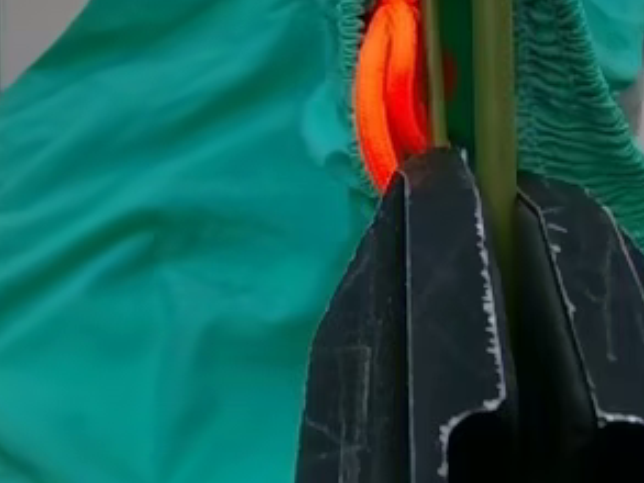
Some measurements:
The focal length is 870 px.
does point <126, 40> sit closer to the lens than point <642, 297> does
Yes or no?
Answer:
No
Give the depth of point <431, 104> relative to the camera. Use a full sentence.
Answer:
In this image, the depth of point <431, 104> is roughly 116mm.
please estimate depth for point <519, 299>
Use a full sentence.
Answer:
By my estimate, point <519, 299> is 76mm from the camera.
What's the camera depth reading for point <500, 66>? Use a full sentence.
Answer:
Point <500, 66> has a depth from the camera of 87mm.
